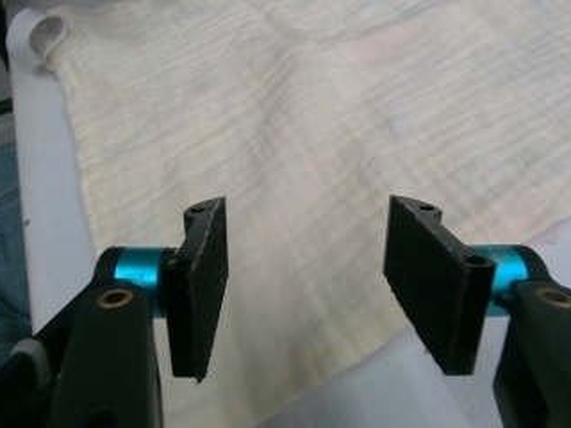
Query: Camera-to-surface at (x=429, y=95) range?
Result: 19.6 centimetres
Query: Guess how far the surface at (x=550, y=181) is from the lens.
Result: 16.0 centimetres
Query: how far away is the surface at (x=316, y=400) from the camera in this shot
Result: 12.4 centimetres
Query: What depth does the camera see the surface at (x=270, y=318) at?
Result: 14.1 centimetres
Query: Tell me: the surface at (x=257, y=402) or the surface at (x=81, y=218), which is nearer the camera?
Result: the surface at (x=257, y=402)
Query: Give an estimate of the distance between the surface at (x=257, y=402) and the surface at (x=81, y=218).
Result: 11.9 centimetres
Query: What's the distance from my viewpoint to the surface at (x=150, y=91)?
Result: 22.5 centimetres
